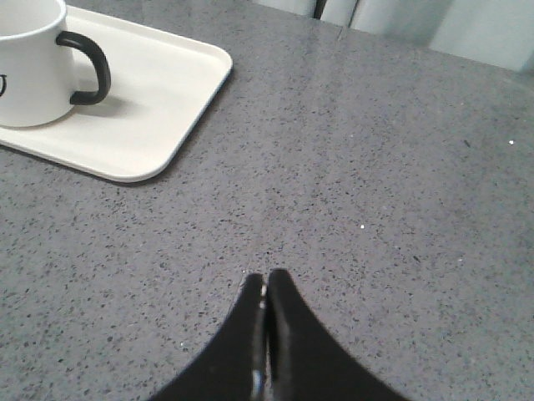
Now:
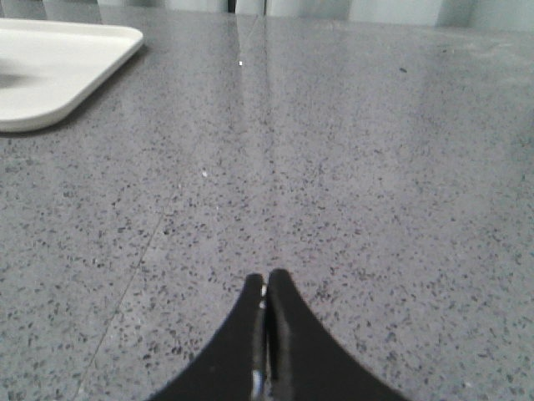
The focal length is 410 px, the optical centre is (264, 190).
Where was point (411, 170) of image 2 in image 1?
[439, 287]
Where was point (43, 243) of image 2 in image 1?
[149, 314]
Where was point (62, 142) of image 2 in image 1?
[160, 198]
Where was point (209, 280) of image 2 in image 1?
hidden
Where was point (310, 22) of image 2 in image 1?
[393, 46]
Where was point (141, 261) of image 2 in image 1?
hidden
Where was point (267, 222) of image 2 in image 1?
hidden
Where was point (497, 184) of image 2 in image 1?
[507, 318]
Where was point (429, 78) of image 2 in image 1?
[489, 159]
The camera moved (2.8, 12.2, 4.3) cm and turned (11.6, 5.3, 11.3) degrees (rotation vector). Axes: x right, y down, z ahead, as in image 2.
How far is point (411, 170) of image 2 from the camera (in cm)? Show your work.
In image 1: (439, 287)
Lens distortion: small
Corrected for the turn = (439, 287) rotated by (-11.6, -5.3, -11.3) degrees = (429, 340)
Shift in y = 340 − 170 = 170 px
Pixels from centre = 340 − 190 = 150 px
Depth = (focal length × move down − pixels from centre × move ahead) / shift = (410 × 12.2 − 150 × 4.3) / 170 = (5002 − 645) / 170 = 4357 / 170 = 25.6 cm
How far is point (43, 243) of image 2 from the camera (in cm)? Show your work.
In image 1: (149, 314)
Lens distortion: small
Corrected for the turn = (149, 314) rotated by (-11.6, -5.3, -11.3) degrees = (133, 445)
Shift in y = 445 − 243 = 202 px
Pixels from centre = 445 − 190 = 255 px
Depth = (focal length × move down − pixels from centre × move ahead) / shift = (410 × 12.2 − 255 × 4.3) / 202 = (5002 − 1096.5) / 202 = 3905.5 / 202 = 19.3 cm
